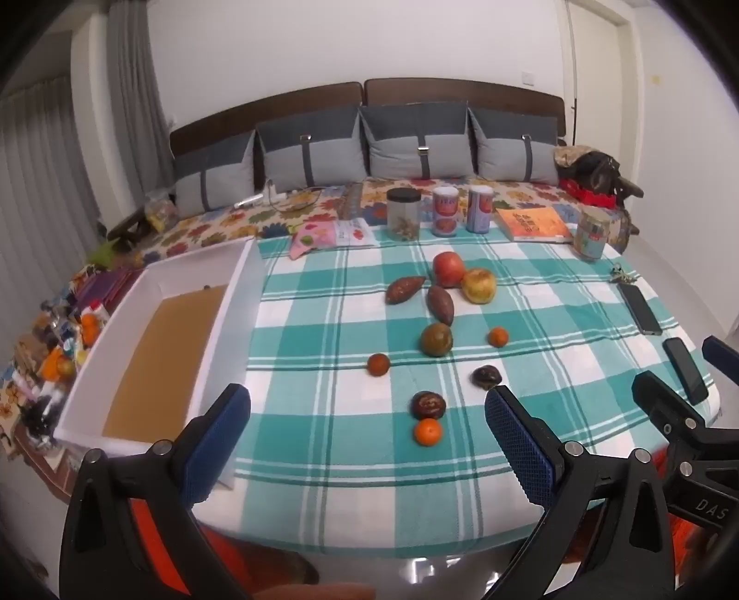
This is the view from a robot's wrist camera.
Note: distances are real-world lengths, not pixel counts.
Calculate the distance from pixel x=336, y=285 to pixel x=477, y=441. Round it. Around 40 cm, point to point.
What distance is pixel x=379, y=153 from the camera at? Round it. That's 131 cm.
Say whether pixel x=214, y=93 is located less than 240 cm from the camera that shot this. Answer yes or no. yes
